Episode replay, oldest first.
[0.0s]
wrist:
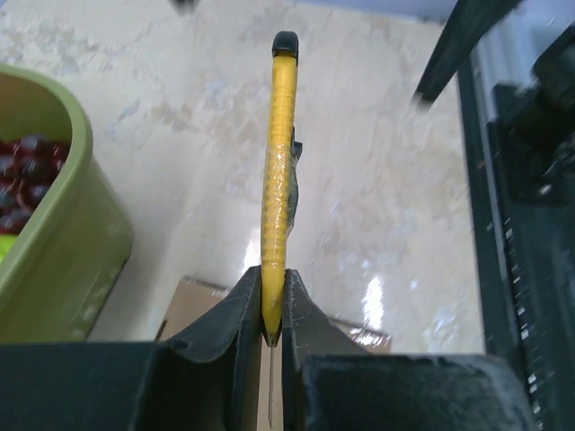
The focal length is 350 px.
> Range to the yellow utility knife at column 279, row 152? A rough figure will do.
130 mm.
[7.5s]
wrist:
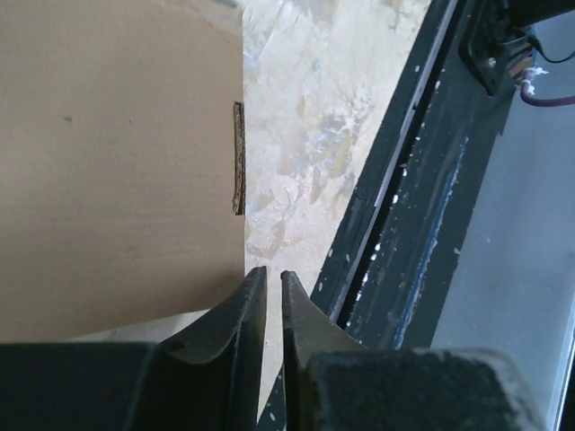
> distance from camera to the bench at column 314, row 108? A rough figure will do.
Approximately 224 mm.
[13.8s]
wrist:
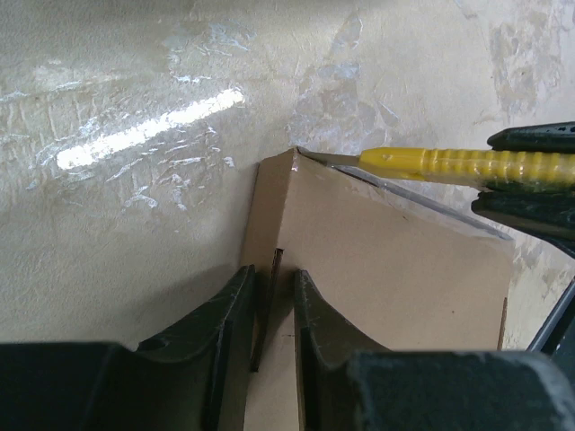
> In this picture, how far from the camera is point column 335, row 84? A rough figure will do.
It's 196 mm away.
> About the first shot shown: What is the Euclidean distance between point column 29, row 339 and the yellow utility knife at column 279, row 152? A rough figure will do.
Best guess: 218 mm.
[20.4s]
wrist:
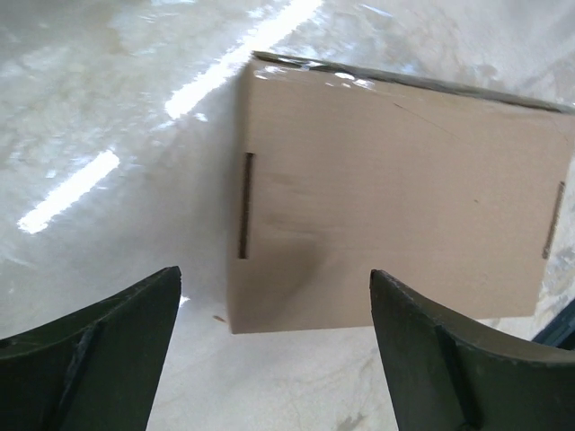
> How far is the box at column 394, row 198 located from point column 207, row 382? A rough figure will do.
Roughly 153 mm.
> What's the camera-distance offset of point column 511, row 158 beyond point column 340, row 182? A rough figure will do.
About 26 mm further away.
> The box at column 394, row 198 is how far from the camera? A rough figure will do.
Its depth is about 182 mm.
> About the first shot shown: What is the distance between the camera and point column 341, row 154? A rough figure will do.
444 mm, roughly.
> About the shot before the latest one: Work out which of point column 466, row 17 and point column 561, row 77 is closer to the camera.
The closer one is point column 466, row 17.
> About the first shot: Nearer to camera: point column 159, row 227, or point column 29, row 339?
The nearer one is point column 29, row 339.
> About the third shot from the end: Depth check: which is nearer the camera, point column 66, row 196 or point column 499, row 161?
Looks like point column 66, row 196.
